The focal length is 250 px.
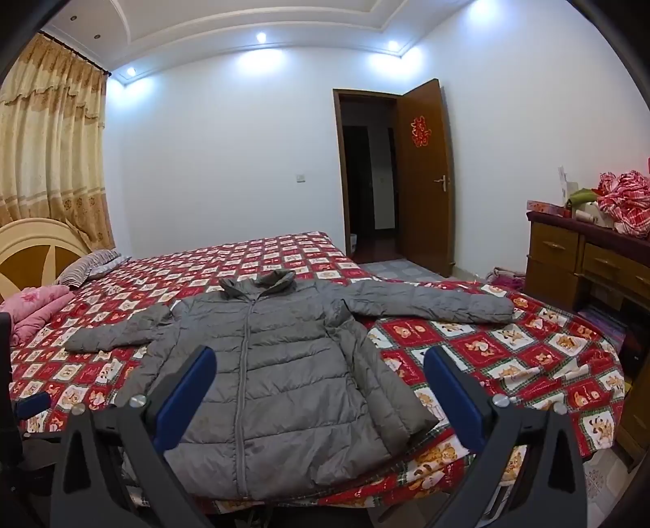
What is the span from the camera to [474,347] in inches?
12.59

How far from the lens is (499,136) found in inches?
48.13

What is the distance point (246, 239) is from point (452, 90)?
7.809ft

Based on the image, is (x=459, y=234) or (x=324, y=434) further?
(x=459, y=234)

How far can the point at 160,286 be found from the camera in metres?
0.828

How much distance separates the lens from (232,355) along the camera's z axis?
0.362m

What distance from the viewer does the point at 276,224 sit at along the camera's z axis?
234.0 centimetres

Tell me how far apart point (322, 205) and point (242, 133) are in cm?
107.1

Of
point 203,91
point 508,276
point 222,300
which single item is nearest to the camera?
point 222,300

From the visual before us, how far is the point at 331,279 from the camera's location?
72.1 centimetres

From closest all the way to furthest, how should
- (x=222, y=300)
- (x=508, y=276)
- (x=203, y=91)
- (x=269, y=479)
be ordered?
(x=269, y=479)
(x=222, y=300)
(x=508, y=276)
(x=203, y=91)

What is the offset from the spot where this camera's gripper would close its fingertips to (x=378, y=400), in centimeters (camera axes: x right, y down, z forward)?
(6.1, 8.8, 9.5)

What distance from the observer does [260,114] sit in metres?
2.007

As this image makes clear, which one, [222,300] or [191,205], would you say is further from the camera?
[191,205]

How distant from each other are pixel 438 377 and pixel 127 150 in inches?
113.60

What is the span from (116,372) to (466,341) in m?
0.605

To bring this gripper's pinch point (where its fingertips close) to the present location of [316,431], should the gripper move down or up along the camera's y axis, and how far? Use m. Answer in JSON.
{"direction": "down", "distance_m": 0.124}

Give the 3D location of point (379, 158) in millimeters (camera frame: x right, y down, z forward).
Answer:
(833, -1544, 2968)

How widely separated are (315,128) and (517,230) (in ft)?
6.563

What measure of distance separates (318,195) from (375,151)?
1272 mm

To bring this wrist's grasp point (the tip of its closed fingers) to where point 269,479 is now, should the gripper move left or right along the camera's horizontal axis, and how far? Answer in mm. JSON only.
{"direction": "left", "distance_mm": 46}

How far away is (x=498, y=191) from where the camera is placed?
1.402 meters

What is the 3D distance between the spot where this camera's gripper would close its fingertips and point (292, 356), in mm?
227

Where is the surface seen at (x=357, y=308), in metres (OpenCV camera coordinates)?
(0.075, 0.057, 0.449)

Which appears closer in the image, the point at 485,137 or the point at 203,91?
the point at 485,137

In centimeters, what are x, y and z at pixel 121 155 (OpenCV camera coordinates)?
(-197.6, -123.0, 174.8)

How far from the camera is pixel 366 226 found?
3260mm
